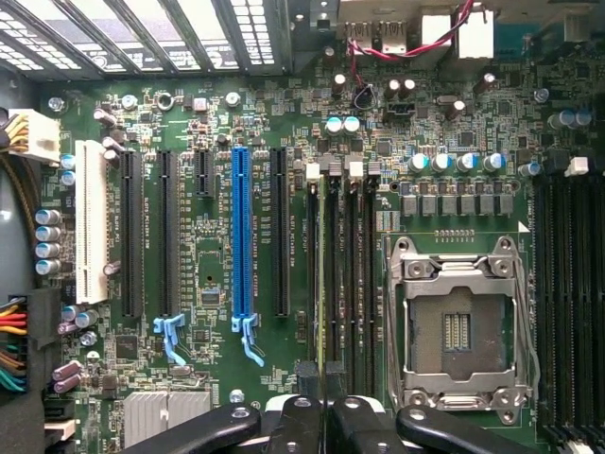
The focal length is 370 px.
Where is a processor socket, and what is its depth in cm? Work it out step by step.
Location: (458, 327)
Opposite edges: (459, 254), (459, 410)
Size in pixels = 410 − 254 = 156 px
Actual size ≈ 8.3 cm
Distance from the camera = focal length × actual size ÷ size in pixels = 370 × 8.3 ÷ 156 = 19.7 cm
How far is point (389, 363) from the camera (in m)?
0.202
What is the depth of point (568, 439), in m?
0.194
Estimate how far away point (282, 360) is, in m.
0.205
